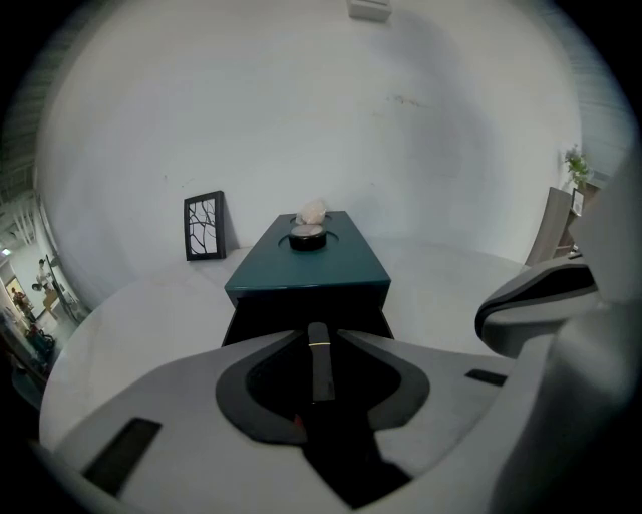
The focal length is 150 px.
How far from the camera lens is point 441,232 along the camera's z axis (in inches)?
13.74

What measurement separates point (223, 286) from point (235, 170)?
0.237m

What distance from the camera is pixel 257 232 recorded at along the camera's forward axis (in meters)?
0.339

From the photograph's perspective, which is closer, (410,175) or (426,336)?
(426,336)

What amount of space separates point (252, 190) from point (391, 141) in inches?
12.23

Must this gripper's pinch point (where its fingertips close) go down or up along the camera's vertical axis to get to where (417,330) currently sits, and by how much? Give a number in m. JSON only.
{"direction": "down", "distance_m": 0.031}

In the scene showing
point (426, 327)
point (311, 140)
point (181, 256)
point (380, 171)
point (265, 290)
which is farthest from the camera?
point (181, 256)

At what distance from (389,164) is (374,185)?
0.056 m

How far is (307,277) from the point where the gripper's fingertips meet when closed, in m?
0.046

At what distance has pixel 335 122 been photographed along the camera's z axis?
236 millimetres

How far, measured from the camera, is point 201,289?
0.742ft

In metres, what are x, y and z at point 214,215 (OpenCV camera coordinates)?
(-0.232, -0.090, 0.287)

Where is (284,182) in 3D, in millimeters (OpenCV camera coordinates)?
(-74, -154, 290)

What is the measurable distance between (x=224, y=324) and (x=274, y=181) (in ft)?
0.900

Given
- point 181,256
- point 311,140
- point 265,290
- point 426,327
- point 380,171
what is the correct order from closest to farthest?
point 265,290
point 426,327
point 311,140
point 380,171
point 181,256

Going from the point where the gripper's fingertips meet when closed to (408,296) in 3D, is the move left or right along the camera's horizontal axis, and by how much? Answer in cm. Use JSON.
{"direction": "right", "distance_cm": 11.5}

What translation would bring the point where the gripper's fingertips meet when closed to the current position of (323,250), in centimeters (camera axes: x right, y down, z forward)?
(-0.5, -6.0, 6.3)

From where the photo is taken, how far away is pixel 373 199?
0.312 m

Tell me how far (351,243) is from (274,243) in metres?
0.099

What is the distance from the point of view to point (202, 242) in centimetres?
29.3

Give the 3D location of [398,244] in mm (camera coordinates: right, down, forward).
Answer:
(180, -28, 327)

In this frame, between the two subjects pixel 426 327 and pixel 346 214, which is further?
pixel 346 214

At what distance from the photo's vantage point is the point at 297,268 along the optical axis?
0.476 feet

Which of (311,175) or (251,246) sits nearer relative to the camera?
(311,175)

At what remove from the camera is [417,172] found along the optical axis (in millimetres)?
280

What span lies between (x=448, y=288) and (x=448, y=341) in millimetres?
102

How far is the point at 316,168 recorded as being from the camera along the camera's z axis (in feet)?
0.917
